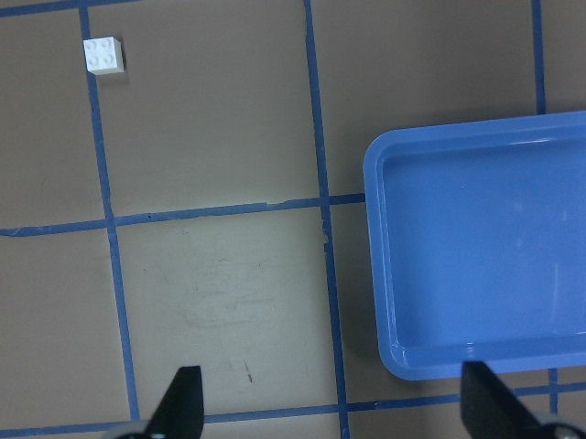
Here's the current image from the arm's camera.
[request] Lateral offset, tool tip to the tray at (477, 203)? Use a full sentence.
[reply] The lateral shift required before the jaws line up with the tray is 18.5 cm to the right.
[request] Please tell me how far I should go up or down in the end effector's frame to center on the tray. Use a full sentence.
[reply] In the gripper's frame, the tray's up/down displacement from the approach line is 4.2 cm up.
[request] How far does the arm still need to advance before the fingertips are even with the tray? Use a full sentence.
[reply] Along the tool axis, the tray sits beyond the tool tip by 31.3 cm.
